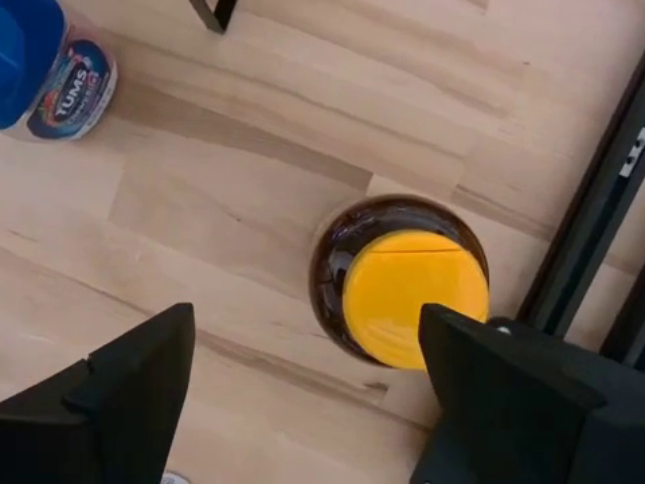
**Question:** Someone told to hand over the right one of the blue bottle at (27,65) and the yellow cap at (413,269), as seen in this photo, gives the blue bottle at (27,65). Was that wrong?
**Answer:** Yes.

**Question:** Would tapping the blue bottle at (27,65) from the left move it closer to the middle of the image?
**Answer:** Yes.

